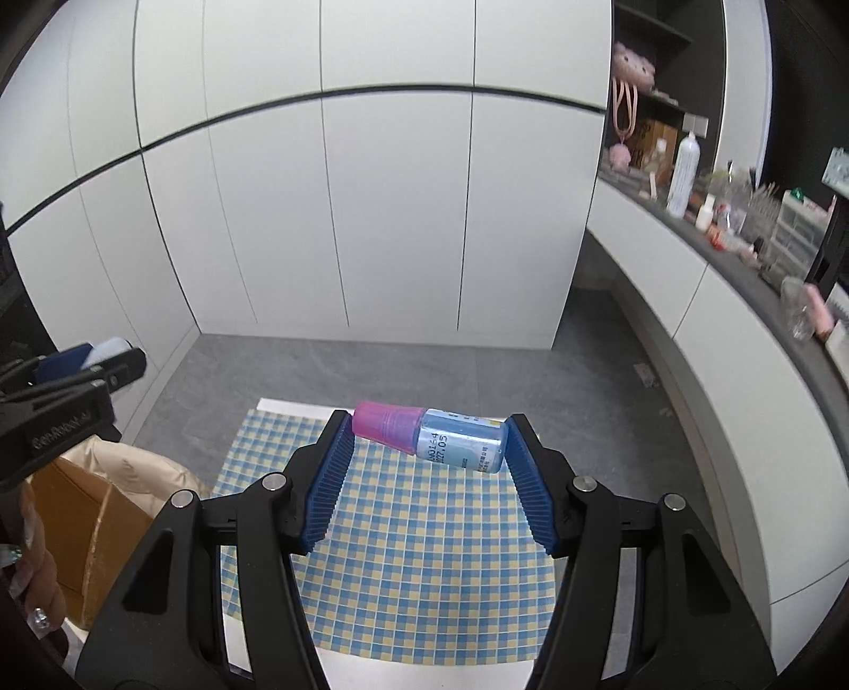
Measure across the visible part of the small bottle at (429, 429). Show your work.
Actual size ≈ 1.9 cm
Edge pixels: (423, 458), (434, 409)
Size in the image = √((434 - 423)² + (458 - 409)²) = 50 px
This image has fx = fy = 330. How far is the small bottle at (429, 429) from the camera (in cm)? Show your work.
Depth = focal length × actual size / size in the image = 330 × 1.9 / 50 = 12.5 cm
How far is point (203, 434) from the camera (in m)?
1.05
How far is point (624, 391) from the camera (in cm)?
123.8
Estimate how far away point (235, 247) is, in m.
1.17
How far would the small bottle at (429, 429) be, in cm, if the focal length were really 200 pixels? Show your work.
Depth = focal length × actual size / size in the image = 200 × 1.9 / 50 = 7.6 cm
